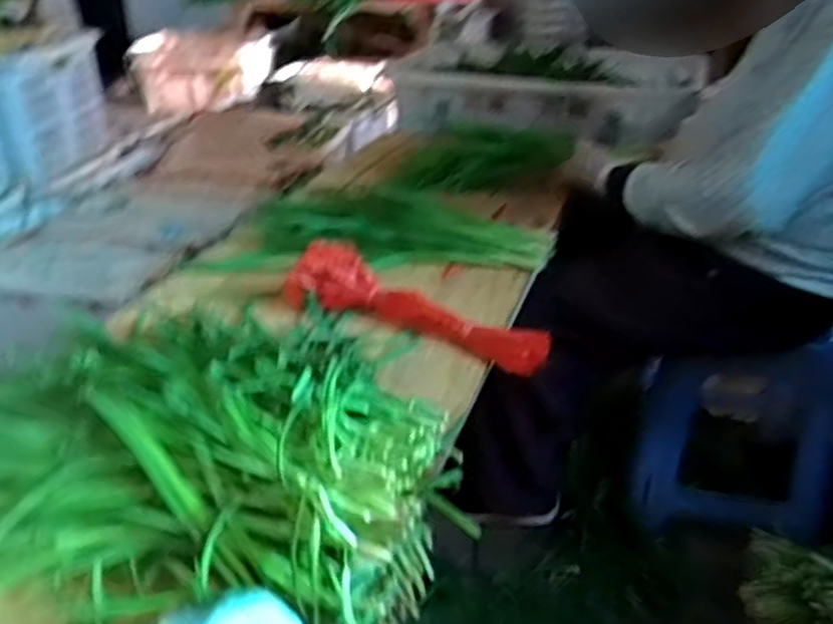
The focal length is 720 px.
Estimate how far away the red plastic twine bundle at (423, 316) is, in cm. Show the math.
Edges: (288, 272), (550, 350)
Real size ~ 31.1 cm
Size in the image = sqrt((550 - 288)**2 + (350 - 272)**2) = 273 px
Distance = focal length * real size / size in the image = 720 * 31.1 / 273 = 82.0 cm
